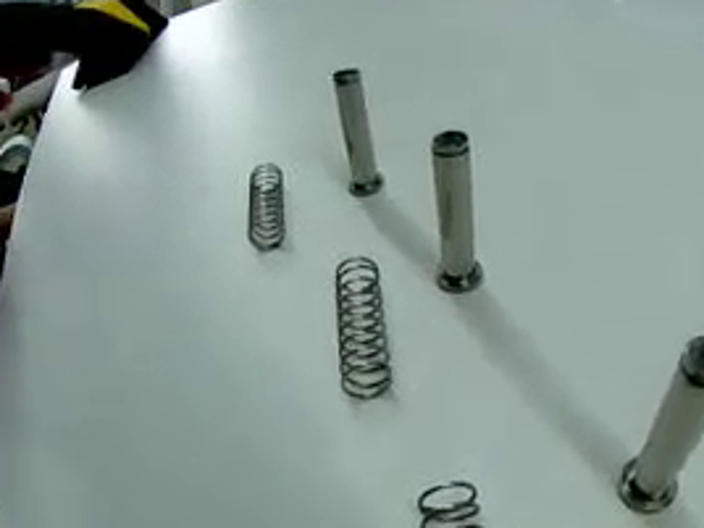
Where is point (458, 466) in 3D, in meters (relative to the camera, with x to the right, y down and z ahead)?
(0.029, 0.056, 0.143)

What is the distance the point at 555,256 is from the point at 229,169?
184 mm

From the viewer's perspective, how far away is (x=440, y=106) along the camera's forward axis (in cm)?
31.3

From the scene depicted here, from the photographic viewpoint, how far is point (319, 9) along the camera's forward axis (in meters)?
0.559

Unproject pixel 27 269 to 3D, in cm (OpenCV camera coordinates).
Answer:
(-19.0, -0.7, 28.3)

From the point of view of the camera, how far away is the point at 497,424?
0.150m

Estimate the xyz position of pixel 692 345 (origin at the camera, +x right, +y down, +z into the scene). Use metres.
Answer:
(0.064, 0.013, 0.089)

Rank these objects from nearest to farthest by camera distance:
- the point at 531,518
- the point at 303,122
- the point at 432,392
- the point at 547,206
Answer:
1. the point at 531,518
2. the point at 432,392
3. the point at 547,206
4. the point at 303,122

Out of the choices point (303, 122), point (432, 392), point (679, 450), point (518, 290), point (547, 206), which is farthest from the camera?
point (303, 122)

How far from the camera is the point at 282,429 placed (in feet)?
0.541

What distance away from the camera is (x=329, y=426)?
162 mm

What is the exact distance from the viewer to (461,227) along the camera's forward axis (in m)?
0.178

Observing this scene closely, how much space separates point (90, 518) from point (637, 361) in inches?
7.32

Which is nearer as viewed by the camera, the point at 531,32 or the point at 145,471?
the point at 145,471

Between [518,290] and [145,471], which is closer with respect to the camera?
[145,471]

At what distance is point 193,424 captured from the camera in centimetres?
17.4

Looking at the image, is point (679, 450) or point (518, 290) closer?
point (679, 450)

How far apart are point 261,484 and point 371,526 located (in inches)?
1.44

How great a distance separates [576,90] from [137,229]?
10.31 inches

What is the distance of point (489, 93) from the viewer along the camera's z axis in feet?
1.044

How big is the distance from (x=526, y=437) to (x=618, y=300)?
66mm

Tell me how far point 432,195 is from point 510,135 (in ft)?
0.219

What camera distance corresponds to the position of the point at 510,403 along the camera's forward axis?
0.508 ft
